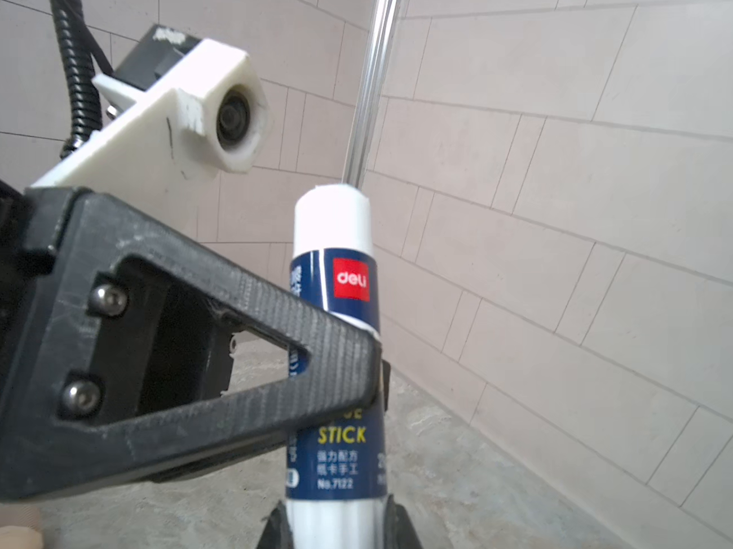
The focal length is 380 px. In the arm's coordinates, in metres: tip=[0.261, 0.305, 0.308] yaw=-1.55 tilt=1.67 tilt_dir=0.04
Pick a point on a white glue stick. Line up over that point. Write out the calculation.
White glue stick: pixel (336, 461)
Where the gripper would land: (336, 530)
Error right in the image ≈ -0.004 m
Error up in the image ≈ -0.002 m
Image right, in the arm's axes = (cos(yaw), sin(yaw)) = (cos(-1.55), sin(-1.55)) = (0.021, -1.000)
Image up, in the arm's axes = (-sin(yaw), cos(yaw)) = (1.000, 0.021)
Move = error right · image right + error up · image up = -0.004 · (0.021, -1.000) + (-0.002) · (1.000, 0.021) = (-0.002, 0.004) m
Target = tip + move = (0.261, 0.305) + (-0.002, 0.004) = (0.259, 0.309) m
Distance to move = √((-0.002)² + 0.004²) = 0.004 m
Lined up to begin with (within 0.02 m)? 0.004 < 0.02, so yes
